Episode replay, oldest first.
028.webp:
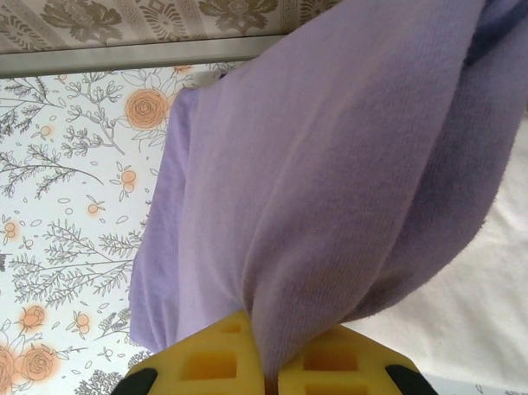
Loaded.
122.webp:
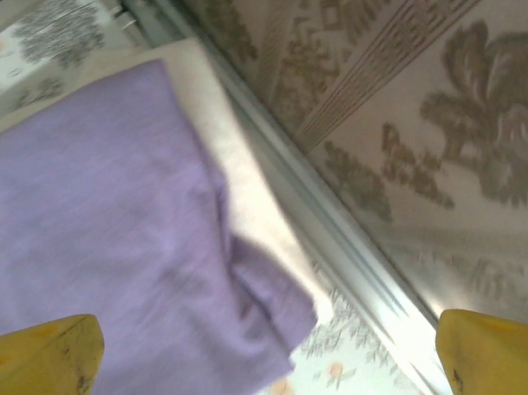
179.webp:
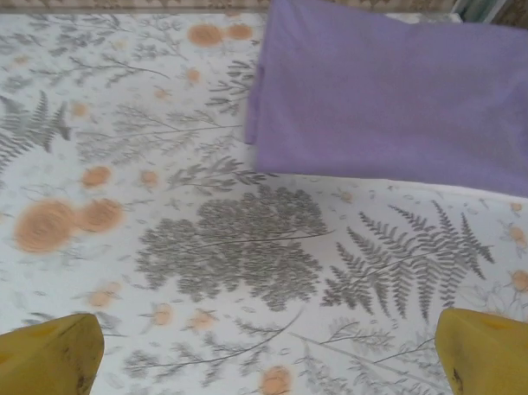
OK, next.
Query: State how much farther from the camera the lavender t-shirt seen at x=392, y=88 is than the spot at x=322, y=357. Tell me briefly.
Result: by 7.0 cm
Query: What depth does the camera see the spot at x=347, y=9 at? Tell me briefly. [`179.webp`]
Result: It's roughly 35.6 cm from the lens.
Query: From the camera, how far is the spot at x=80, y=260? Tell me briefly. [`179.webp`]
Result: That's 25.7 cm.
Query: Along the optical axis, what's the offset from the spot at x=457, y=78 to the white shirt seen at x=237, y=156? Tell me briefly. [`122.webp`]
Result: It's 12.3 cm farther away.
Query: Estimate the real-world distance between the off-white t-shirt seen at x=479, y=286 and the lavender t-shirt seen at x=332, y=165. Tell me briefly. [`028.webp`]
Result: roughly 26.1 cm
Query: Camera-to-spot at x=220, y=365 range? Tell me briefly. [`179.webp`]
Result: It's roughly 23.1 cm from the lens.
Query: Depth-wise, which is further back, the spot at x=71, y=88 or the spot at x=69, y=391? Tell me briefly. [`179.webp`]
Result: That would be the spot at x=71, y=88.
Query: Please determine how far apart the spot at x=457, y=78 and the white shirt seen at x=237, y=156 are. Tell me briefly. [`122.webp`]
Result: It comes to 14.2 cm.
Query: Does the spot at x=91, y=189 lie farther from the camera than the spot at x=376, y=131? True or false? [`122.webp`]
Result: true
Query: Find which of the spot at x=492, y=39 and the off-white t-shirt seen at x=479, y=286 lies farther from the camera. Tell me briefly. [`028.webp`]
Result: My answer is the off-white t-shirt seen at x=479, y=286.
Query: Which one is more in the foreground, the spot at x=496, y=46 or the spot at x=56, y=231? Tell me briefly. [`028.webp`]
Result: That would be the spot at x=496, y=46.
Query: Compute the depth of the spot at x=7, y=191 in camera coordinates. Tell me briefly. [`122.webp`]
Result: Roughly 18.6 cm from the viewpoint.
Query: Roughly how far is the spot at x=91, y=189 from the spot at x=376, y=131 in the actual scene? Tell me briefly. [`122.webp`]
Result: 15.3 cm
